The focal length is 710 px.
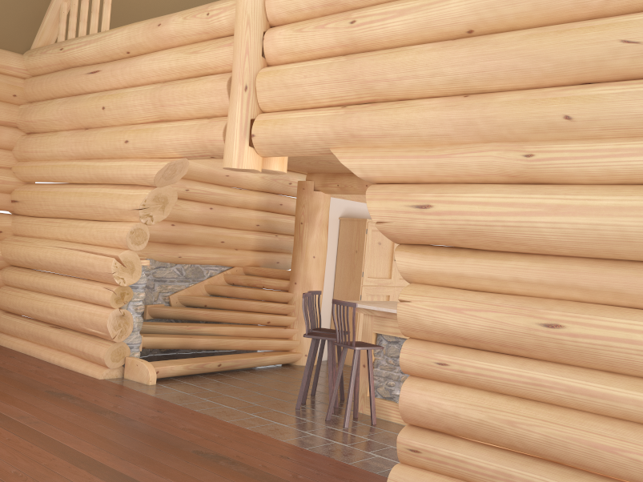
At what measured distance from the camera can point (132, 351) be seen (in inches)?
359

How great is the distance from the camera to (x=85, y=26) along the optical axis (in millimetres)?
10140

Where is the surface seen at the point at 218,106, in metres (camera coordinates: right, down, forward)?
(-1.12, -1.45, 7.73)

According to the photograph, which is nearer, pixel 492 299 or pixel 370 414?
pixel 492 299

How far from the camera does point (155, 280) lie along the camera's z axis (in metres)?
10.9

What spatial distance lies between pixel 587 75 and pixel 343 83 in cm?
224

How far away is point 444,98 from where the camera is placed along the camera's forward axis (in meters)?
5.85

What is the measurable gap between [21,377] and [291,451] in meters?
3.95

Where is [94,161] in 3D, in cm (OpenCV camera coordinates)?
(-298, -105, 939)

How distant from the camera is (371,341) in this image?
26.7ft

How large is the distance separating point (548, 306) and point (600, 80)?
64.5 inches

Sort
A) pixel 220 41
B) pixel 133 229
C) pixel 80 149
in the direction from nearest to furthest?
pixel 220 41
pixel 133 229
pixel 80 149

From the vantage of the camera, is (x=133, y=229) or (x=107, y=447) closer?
(x=107, y=447)

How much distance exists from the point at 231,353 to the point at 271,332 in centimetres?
114

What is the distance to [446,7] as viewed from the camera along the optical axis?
584cm

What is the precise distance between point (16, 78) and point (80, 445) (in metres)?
6.93

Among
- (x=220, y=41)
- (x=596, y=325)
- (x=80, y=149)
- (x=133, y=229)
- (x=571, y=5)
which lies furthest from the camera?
(x=80, y=149)

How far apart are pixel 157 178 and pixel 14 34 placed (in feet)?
13.6

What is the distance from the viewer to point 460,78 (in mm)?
5675

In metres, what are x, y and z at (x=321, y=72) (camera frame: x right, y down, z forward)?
(0.00, -1.57, 6.64)

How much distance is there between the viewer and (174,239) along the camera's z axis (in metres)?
10.9

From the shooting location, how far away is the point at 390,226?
234 inches

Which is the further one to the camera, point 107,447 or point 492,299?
point 107,447
